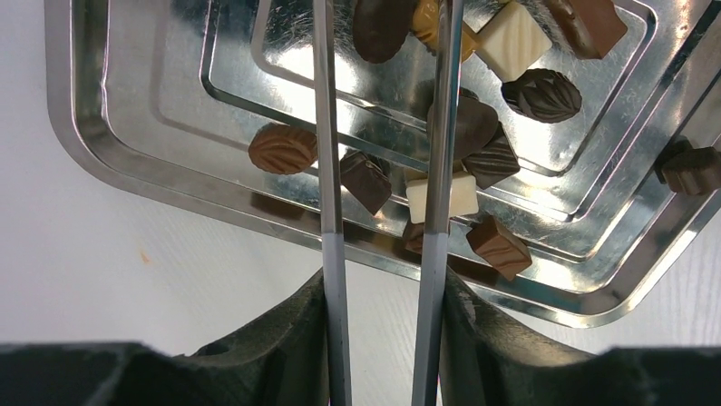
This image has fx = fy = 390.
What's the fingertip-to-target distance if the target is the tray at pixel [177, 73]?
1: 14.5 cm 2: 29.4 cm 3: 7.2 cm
1

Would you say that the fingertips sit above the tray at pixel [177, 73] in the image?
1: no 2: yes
1

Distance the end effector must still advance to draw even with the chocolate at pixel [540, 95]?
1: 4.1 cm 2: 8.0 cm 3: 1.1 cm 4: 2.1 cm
2

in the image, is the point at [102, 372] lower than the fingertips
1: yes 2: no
1

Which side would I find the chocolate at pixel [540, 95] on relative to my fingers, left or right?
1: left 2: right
2

